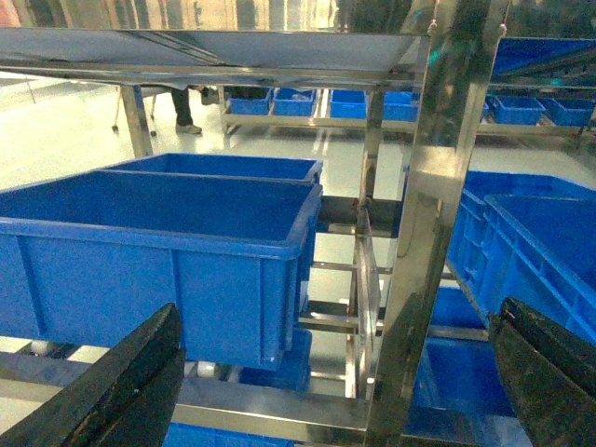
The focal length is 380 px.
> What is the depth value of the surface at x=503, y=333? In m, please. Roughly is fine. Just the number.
0.10
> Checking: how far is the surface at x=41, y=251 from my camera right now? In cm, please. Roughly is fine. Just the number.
44
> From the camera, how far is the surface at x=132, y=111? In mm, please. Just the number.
1012
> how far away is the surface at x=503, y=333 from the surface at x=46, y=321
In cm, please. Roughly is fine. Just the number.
55
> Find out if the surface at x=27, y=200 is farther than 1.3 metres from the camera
no
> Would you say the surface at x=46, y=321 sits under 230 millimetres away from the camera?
no
